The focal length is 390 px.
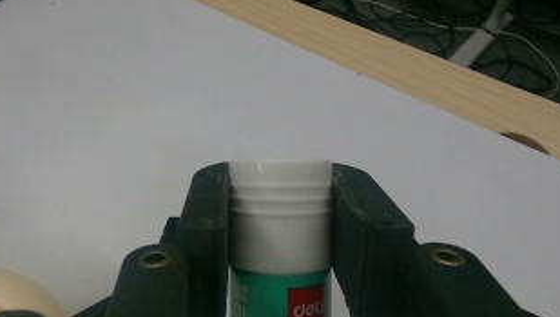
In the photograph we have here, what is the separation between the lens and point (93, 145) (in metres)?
0.31

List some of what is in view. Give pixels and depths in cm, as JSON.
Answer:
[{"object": "glue stick", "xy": [280, 263], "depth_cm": 8.5}, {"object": "board", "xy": [42, 93], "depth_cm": 34.4}]

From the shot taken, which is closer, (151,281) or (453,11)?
(151,281)

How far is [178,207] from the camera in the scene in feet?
0.89

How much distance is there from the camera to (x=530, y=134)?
35.7 cm

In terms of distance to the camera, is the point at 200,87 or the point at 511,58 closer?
the point at 200,87

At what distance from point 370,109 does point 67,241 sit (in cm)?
25.6

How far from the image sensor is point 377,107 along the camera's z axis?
0.34m

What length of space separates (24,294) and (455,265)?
14.7 centimetres

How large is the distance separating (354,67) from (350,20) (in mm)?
1303

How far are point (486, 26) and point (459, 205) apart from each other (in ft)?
5.01

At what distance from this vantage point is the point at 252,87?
14.00 inches

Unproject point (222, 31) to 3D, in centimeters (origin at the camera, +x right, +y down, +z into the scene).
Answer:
(-6.1, -13.2, 41.1)

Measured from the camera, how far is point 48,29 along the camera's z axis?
1.338 ft

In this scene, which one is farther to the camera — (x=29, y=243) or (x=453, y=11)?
(x=453, y=11)

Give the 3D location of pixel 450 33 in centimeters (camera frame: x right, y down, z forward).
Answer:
(64.2, -47.4, 157.6)

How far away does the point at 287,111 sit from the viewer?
0.34 meters

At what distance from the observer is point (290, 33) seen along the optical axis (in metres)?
0.45
